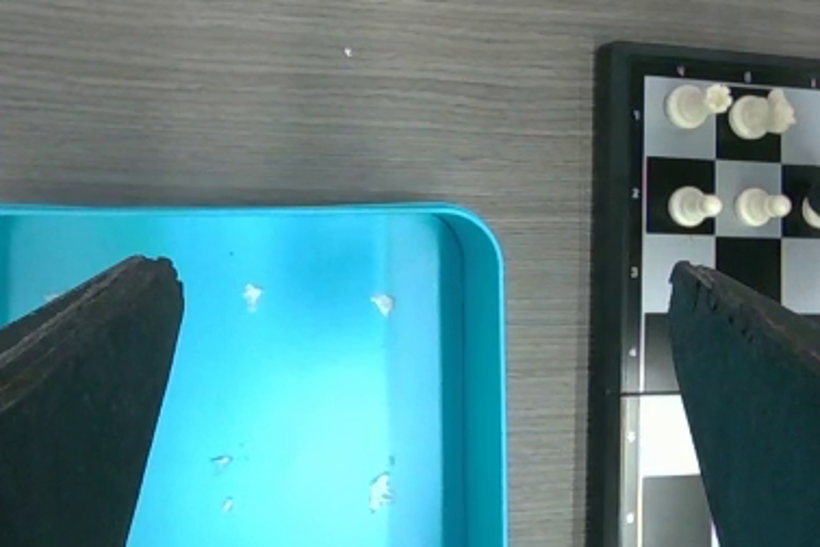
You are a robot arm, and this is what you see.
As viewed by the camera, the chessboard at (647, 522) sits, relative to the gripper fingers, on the right.
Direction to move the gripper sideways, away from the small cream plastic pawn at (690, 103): left.
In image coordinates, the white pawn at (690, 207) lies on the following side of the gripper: right.
